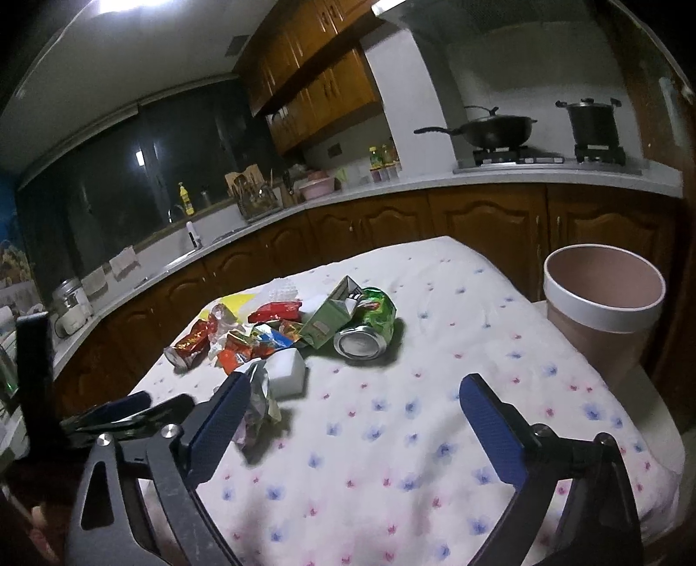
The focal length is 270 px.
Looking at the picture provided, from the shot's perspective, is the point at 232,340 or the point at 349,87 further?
the point at 349,87

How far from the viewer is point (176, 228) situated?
1570 mm

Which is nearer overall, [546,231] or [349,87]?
[546,231]

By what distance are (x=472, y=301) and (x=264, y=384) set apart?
10.51 inches

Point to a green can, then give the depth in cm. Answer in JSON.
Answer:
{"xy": [368, 329], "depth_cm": 26.9}

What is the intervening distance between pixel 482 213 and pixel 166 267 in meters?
1.688

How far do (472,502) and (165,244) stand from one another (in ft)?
6.759

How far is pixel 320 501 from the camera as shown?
15.3 cm

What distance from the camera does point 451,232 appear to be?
3.046 ft

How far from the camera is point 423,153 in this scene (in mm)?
1147

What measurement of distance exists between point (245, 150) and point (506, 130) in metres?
1.970

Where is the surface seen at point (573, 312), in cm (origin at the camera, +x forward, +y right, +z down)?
(23.2, 25.4, 1.8)

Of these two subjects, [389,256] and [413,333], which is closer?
[413,333]

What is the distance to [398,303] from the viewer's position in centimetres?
38.3

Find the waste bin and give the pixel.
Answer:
[605, 305]

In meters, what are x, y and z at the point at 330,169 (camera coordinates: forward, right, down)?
(2.038, -0.190, -1.062)

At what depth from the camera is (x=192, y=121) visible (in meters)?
1.562

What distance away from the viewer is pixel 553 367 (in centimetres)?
18.6

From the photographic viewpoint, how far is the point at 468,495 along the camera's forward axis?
127 mm
